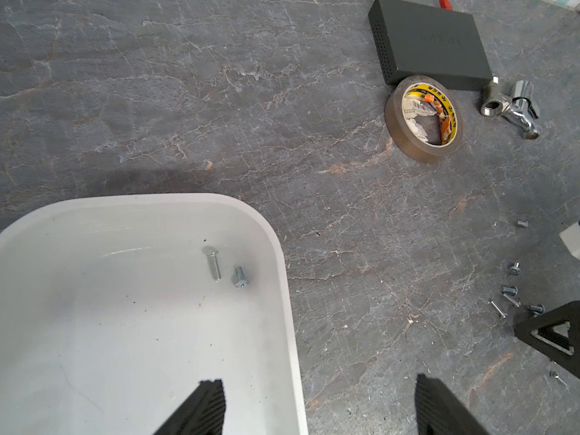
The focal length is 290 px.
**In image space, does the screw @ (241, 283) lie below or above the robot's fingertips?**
above

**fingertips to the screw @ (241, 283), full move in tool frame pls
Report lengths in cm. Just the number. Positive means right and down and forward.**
(-6.2, +5.4, +13.7)

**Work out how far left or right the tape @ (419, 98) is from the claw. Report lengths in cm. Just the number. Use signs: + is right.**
+12.8

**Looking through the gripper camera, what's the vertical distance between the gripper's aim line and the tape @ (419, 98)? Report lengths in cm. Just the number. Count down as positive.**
-6.9

